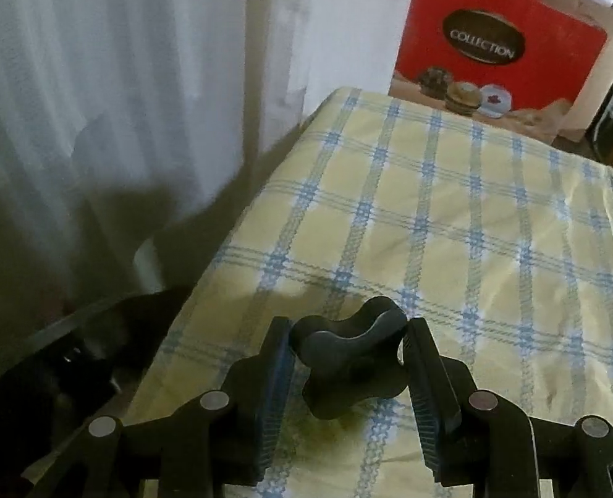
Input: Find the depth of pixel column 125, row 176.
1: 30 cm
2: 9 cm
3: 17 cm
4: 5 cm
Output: 1
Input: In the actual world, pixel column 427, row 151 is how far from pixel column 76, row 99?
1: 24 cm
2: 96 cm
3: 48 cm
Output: 1
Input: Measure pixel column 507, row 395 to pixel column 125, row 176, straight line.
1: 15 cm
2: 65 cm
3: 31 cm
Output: 3
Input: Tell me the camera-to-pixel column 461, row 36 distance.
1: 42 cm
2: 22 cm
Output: 1
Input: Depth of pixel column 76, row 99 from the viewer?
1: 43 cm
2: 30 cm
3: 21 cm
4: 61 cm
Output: 3
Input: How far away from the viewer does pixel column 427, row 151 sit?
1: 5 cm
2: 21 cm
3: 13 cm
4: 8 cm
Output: 2
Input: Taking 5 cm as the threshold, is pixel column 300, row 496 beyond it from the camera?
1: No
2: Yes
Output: 2
